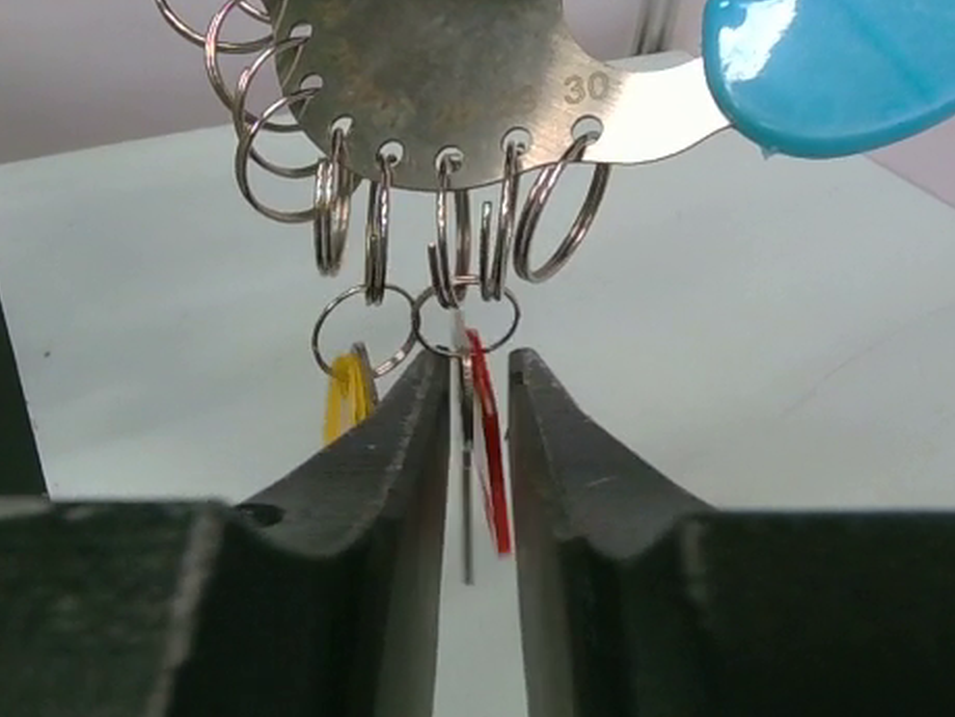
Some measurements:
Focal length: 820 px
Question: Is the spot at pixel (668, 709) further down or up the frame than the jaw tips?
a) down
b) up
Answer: a

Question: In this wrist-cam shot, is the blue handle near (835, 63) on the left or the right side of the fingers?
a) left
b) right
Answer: b

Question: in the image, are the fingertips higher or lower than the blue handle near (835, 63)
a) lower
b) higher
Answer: a

